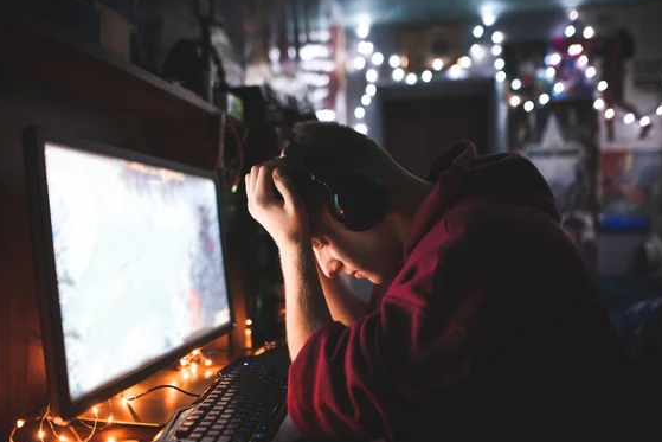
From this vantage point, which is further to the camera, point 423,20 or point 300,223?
point 423,20

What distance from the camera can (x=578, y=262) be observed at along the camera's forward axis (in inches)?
24.2

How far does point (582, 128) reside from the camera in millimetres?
3451

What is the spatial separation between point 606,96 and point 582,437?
352 centimetres

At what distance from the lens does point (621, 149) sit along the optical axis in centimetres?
341

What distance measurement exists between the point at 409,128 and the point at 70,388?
11.9ft

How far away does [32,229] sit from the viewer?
593mm

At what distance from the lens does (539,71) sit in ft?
11.5

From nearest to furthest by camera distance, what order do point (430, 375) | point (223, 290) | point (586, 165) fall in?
point (430, 375)
point (223, 290)
point (586, 165)

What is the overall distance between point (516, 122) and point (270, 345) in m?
3.03

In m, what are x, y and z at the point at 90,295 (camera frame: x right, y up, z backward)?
(-0.35, -0.11, -0.68)

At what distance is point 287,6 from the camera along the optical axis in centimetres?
304

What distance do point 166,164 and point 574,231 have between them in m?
3.30

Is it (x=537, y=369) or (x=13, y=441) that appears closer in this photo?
(x=537, y=369)

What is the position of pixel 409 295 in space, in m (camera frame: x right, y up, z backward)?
(0.10, -0.09, -0.59)

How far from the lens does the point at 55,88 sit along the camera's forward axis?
0.93 metres

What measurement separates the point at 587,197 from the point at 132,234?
3456mm

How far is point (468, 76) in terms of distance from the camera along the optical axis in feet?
12.0

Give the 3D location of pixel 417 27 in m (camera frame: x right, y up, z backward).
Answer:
(0.69, 1.54, -3.71)

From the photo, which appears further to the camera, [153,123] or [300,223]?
[153,123]

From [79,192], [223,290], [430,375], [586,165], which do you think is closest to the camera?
[430,375]

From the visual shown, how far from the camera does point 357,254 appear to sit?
2.85 ft

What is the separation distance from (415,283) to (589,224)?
3.36 m
